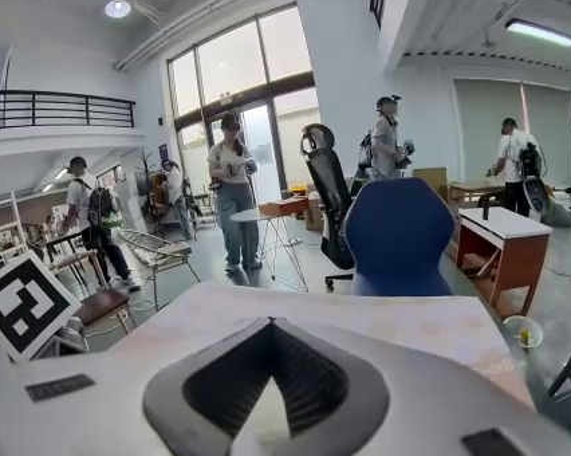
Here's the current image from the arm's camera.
> hey which is further back, point x=274, y=79 or point x=421, y=263
Point x=274, y=79
> Hey, which is nearer the camera, point x=363, y=98 or point x=441, y=225?
Point x=441, y=225
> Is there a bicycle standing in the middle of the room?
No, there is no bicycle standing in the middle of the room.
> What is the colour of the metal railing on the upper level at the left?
The railing is black.
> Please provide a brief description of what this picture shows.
The picture shows a bright, high-ceilinged room with large windows, where several people wearing caps stand among various tables and chairs, with part of a gripper visible in the foreground.
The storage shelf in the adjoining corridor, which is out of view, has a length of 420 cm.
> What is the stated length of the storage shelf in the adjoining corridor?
420 cm.
> Which lies at the greater depth: point x=224, y=255 or the blue office chair at x=398, y=235?
Point x=224, y=255
> I'd like to know the distance between point x=441, y=225 and the blue office chair at x=398, y=235.
Approximately 0.6 feet
